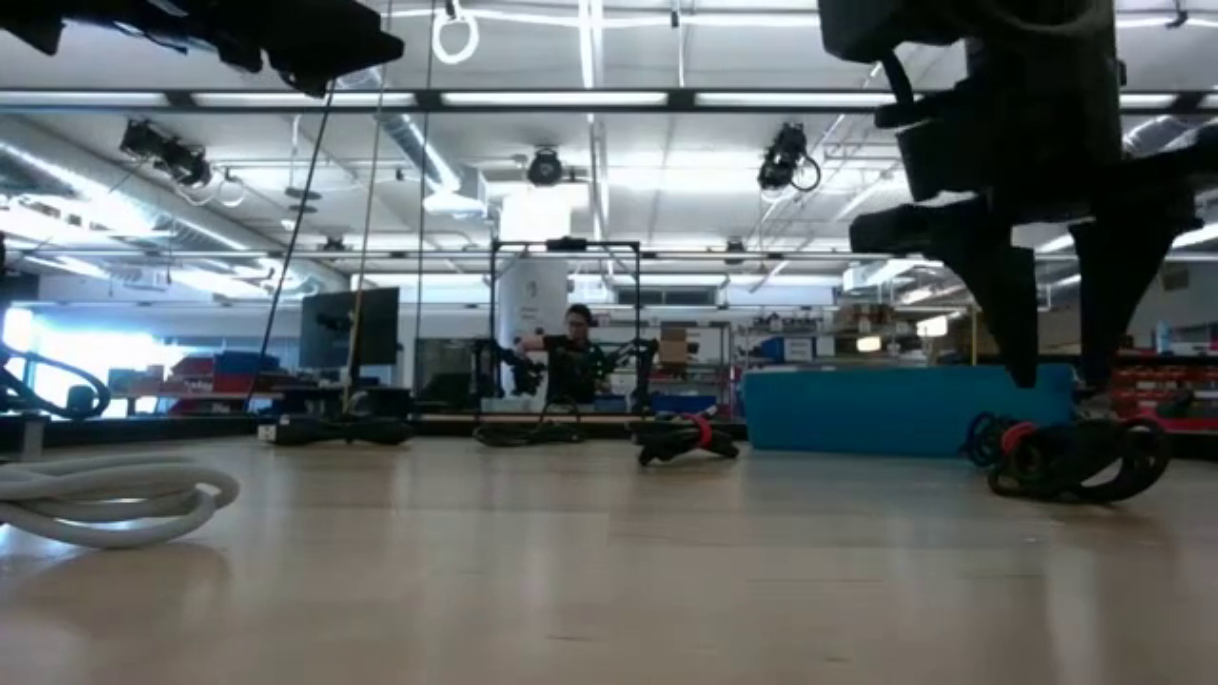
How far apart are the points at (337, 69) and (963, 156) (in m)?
0.368
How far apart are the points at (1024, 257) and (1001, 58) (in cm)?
9.9
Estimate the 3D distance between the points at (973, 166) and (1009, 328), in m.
0.095
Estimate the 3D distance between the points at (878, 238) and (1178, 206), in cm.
11.6
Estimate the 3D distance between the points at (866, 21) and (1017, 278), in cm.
14.8
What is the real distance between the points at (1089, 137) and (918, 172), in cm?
6.5
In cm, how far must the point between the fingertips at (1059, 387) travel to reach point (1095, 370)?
2.0
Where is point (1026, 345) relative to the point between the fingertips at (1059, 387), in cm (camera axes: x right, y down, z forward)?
-0.7, -1.9, 1.2
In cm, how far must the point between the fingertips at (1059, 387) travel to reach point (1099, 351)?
2.6
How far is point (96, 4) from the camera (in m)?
0.354
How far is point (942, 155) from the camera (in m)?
0.245
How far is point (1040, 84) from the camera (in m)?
0.222
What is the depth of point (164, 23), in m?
0.358
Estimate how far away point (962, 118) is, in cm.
23.5
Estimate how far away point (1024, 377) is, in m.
0.294
